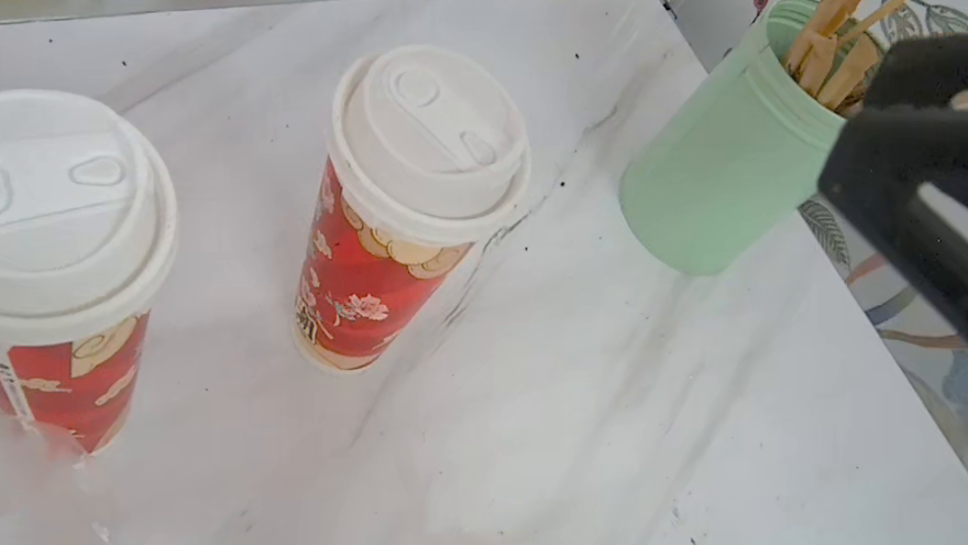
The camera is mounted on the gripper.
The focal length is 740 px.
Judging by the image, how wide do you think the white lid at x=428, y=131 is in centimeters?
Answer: About 7.8 cm.
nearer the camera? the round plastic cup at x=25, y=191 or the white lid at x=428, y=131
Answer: It's the round plastic cup.
